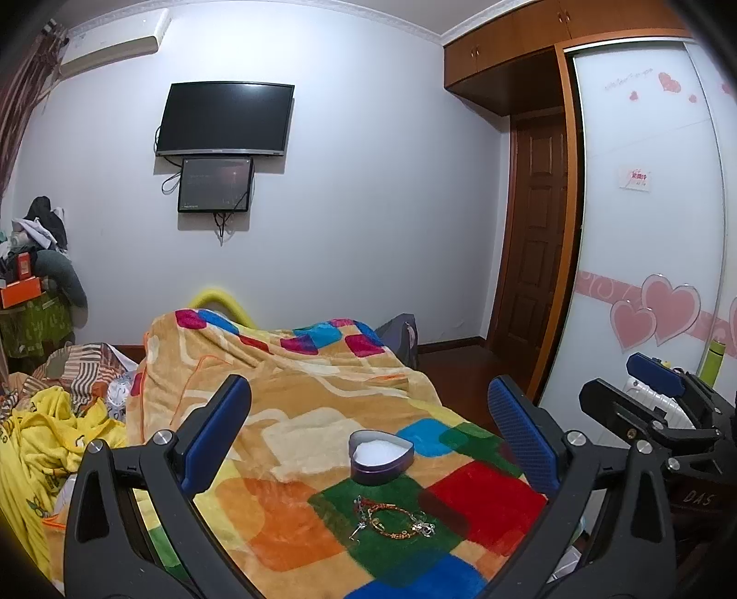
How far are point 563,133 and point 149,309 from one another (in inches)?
115.24

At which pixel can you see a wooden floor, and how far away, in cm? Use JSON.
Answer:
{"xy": [461, 364], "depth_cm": 201.5}

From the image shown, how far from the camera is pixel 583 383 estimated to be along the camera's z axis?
0.948 meters

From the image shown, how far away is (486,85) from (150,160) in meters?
2.166

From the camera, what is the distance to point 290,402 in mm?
492

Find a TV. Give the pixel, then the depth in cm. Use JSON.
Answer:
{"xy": [225, 119], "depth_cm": 112.0}

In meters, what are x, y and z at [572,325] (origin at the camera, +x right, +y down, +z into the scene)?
(0.911, 0.128, 1.027)

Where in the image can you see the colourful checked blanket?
(300, 369)

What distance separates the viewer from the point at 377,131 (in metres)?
1.550

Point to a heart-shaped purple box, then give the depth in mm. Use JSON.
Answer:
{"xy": [380, 456], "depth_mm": 375}

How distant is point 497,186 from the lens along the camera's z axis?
2.062 m

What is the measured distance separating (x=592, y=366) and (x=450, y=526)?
1.084 meters

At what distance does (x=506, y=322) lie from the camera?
209.6 cm

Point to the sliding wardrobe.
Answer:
(645, 231)

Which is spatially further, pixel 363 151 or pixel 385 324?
pixel 385 324

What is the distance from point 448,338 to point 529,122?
1.921m

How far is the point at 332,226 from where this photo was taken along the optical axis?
1610 mm

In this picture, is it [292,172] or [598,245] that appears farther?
[292,172]

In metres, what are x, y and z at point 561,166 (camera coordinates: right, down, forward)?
(1.357, -0.923, 1.501)

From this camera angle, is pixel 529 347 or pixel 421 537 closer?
pixel 421 537

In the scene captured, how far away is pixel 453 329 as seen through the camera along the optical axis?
7.331 feet

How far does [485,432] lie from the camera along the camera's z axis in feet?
1.554
